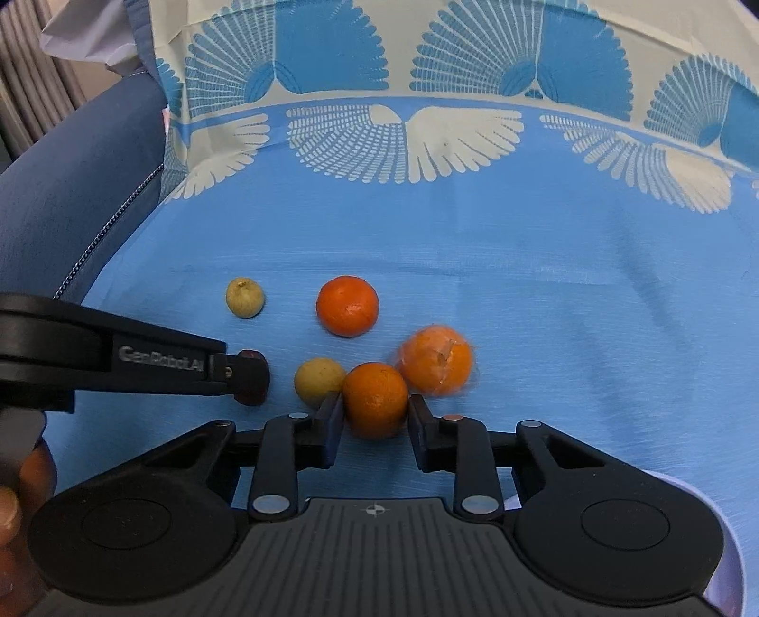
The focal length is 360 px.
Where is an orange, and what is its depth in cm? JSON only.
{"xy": [375, 393], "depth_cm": 14.5}
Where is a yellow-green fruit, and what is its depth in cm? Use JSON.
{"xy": [320, 376], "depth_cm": 18.2}
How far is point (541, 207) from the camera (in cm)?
25.5
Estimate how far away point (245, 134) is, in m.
0.387
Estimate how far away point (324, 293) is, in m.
0.210
